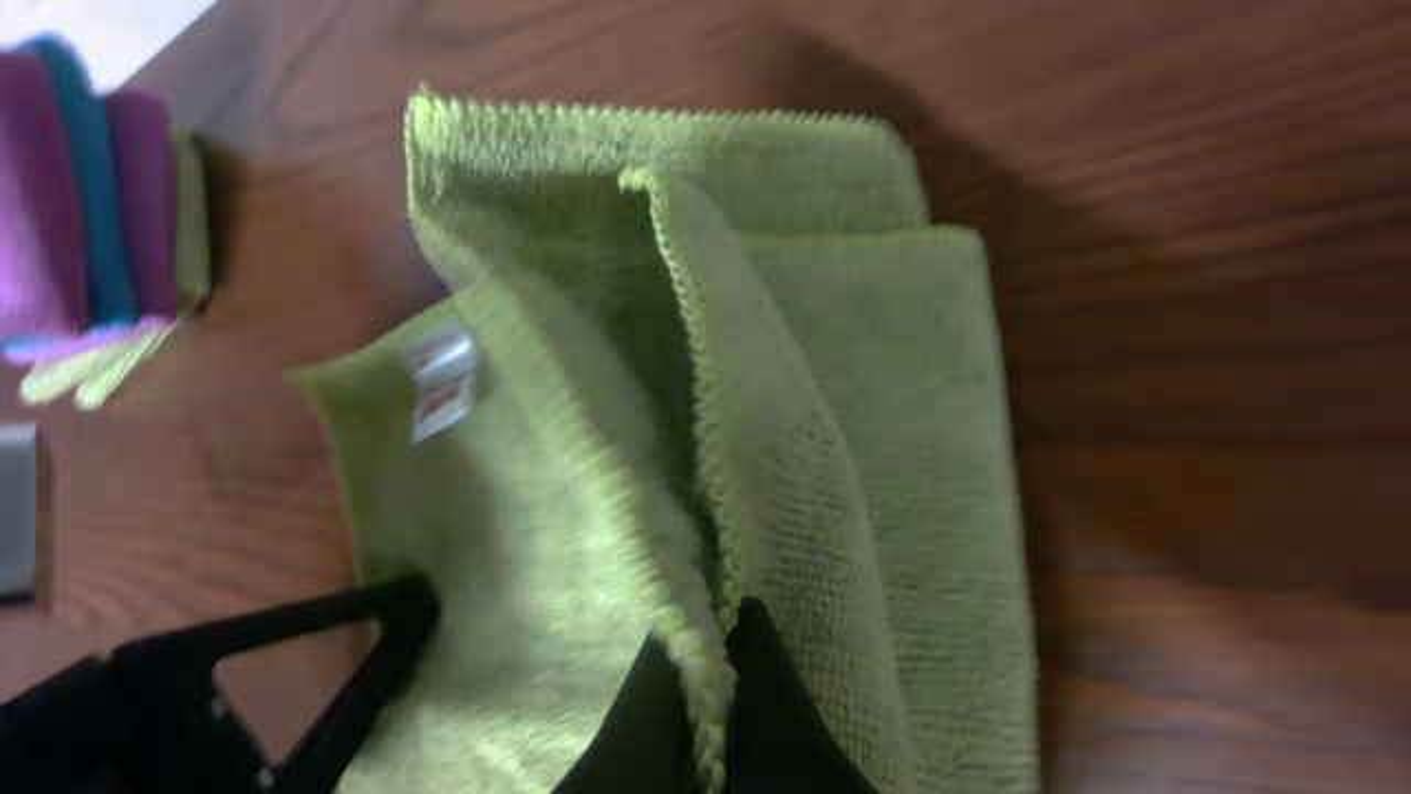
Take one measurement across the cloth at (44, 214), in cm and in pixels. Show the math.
Physical size ≈ 11.7 cm
Endpoints: (44, 71), (44, 334)
Size in pixels = 334 − 71 = 263 px
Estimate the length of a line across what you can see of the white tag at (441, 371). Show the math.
Physical size ≈ 3.3 cm
Endpoints: (436, 326), (449, 427)
Size in pixels = √((449 − 436)² + (427 − 326)²) = 102 px
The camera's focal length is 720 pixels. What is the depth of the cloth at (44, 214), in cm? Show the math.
Distance = focal length × physical size ÷ size in pixels = 720 × 11.7 ÷ 263 = 32.0 cm
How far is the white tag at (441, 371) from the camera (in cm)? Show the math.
Distance = focal length × physical size ÷ size in pixels = 720 × 3.3 ÷ 102 = 23.3 cm
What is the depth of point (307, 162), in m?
0.327
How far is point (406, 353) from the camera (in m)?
0.237
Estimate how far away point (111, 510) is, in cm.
39.1
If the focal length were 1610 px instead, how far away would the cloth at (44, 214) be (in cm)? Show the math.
Distance = focal length × physical size ÷ size in pixels = 1610 × 11.7 ÷ 263 = 71.6 cm
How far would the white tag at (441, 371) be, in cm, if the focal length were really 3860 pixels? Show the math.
Distance = focal length × physical size ÷ size in pixels = 3860 × 3.3 ÷ 102 = 124.9 cm
